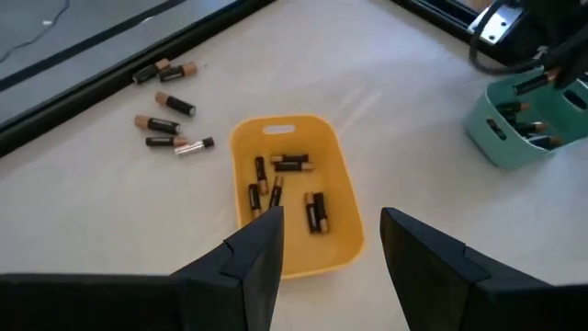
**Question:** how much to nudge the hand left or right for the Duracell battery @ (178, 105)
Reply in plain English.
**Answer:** To line the gripper up with the Duracell battery @ (178, 105), it needs to move 15.1 centimetres to the left.

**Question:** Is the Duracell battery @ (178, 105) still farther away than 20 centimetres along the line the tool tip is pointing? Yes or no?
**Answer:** Yes

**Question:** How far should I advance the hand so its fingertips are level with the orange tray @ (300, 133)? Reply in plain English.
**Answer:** In the pointing direction, the distance still to close between the jaws and the orange tray is 21.7 centimetres.

